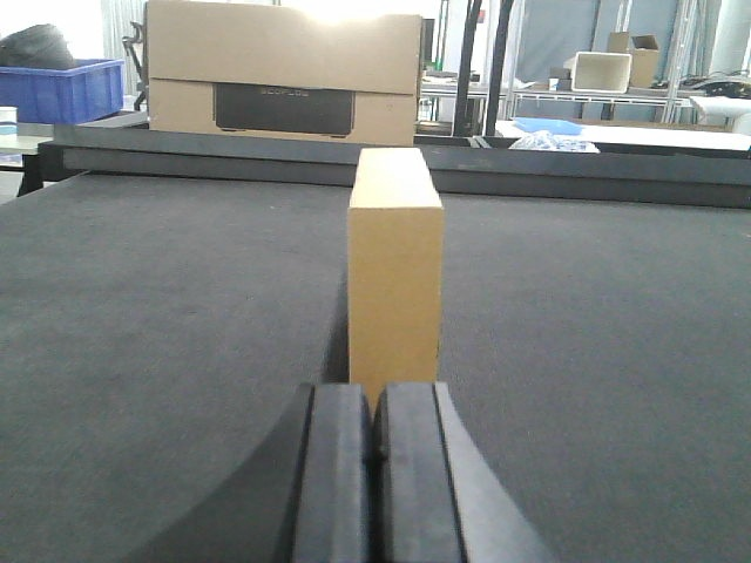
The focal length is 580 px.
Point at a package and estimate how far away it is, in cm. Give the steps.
Position in the image: (396, 276)
Endpoints: (347, 278), (441, 278)
Size in pixels = 441 - 347 = 94 px
Actual size ≈ 5.0 cm
Distance = focal length * actual size / size in pixels = 580 * 5.0 / 94 = 30.9 cm
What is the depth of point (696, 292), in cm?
62.0
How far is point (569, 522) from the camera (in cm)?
29.8
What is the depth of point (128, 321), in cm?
50.0
